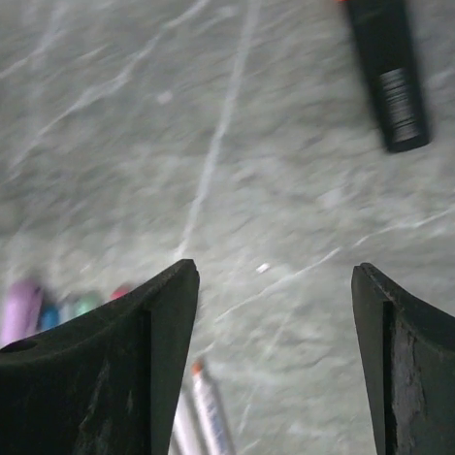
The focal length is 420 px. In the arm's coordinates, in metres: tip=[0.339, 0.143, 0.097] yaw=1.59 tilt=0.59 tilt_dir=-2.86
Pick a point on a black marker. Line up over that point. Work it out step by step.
Black marker: at (390, 62)
Spot straight below the gripper: (308, 207)
Gap right in the picture ≈ 0.038 m
Gap up in the picture ≈ 0.073 m
Picture right, in the arm's axes = (cos(yaw), sin(yaw)) = (cos(1.59), sin(1.59)) = (-0.019, 1.000)
Picture up, in the arm's axes = (-sin(yaw), cos(yaw)) = (-1.000, -0.019)
Move = gap right × picture right + gap up × picture up = 0.038 × (-0.019, 1.000) + 0.073 × (-1.000, -0.019) = (-0.074, 0.037) m
New position = tip + move = (0.339, 0.143) + (-0.074, 0.037) = (0.265, 0.180) m
Length of the move = √((-0.074)² + 0.037²) = 0.083 m
Lined up already (within 0.02 m)? 0.083 ≥ 0.02, so no
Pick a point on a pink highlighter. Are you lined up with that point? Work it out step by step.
Pink highlighter: at (24, 295)
Spot straight below the gripper: (308, 207)
Gap right in the picture ≈ -0.177 m
Gap up in the picture ≈ -0.062 m
Picture right, in the arm's axes = (cos(yaw), sin(yaw)) = (cos(1.59), sin(1.59)) = (-0.019, 1.000)
Picture up, in the arm's axes = (-sin(yaw), cos(yaw)) = (-1.000, -0.019)
Move = gap right × picture right + gap up × picture up = -0.177 × (-0.019, 1.000) + (-0.062) × (-1.000, -0.019) = (0.065, -0.176) m
New position = tip + move = (0.339, 0.143) + (0.065, -0.176) = (0.404, -0.033) m
Length of the move = √(0.065² + (-0.176)²) = 0.188 m
Lined up (within 0.02 m)? 0.188 ≥ 0.02, so no
